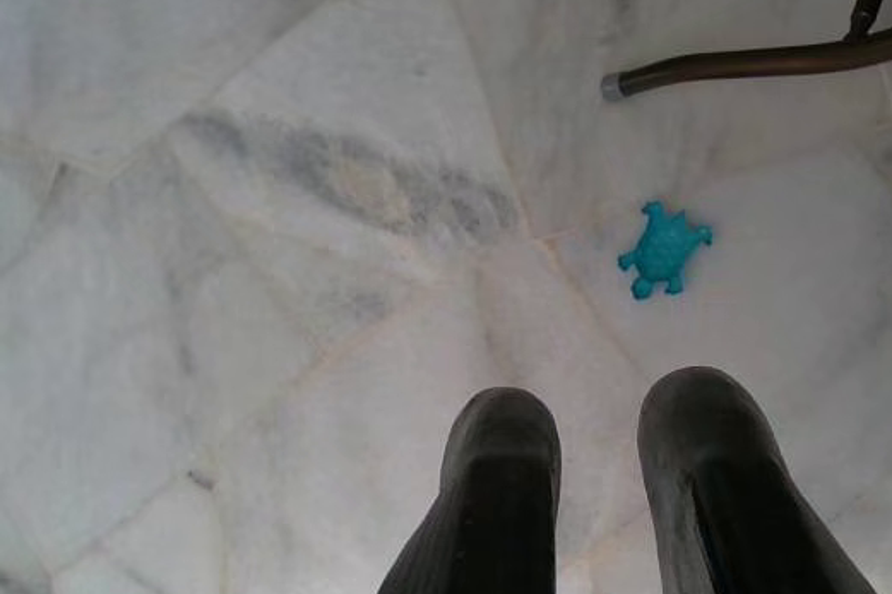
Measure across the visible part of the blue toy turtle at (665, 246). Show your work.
Physical span ≈ 9.4 cm
Edge pixels: (640, 299), (684, 210)
Span in the image = √((684 - 640)² + (299 - 210)²) = 99 px
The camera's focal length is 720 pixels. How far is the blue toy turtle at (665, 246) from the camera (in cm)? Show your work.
Distance = focal length · physical span / span in the image = 720 · 9.4 / 99 = 68.4 cm
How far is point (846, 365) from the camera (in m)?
0.659
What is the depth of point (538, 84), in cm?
72.2
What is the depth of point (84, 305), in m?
0.811
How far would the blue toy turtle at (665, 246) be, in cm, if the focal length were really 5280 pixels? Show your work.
Distance = focal length · physical span / span in the image = 5280 · 9.4 / 99 = 501.3 cm
